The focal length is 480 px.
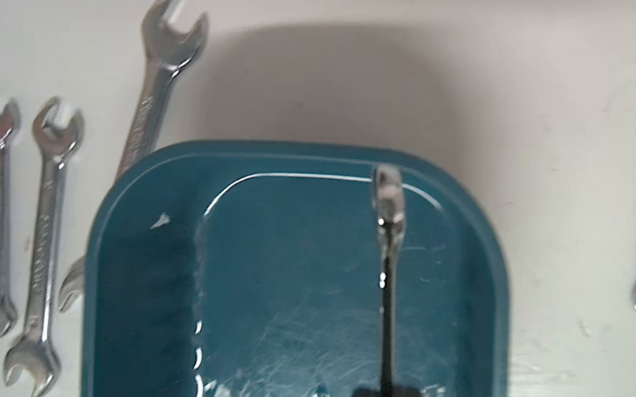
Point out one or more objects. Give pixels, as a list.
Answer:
- slim silver steel wrench [388,223]

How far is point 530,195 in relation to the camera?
8.84 inches

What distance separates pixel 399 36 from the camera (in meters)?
0.229

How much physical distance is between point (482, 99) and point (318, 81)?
3.24 inches

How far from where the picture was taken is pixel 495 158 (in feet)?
0.742

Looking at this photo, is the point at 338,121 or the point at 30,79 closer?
the point at 338,121

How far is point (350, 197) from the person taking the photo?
0.796 feet

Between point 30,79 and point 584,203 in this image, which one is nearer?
point 584,203

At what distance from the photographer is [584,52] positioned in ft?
0.686

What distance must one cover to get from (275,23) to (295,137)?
0.056 meters

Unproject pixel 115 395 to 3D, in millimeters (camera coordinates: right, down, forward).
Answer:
(-83, 76, 229)

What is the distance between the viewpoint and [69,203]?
286mm

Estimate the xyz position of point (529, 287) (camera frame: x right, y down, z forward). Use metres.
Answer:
(0.105, 0.040, 0.231)

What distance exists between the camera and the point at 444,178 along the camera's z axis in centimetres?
17.4

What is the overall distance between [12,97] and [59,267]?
0.092 metres

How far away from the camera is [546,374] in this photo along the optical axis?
23.5 centimetres

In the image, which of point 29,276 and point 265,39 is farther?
point 29,276
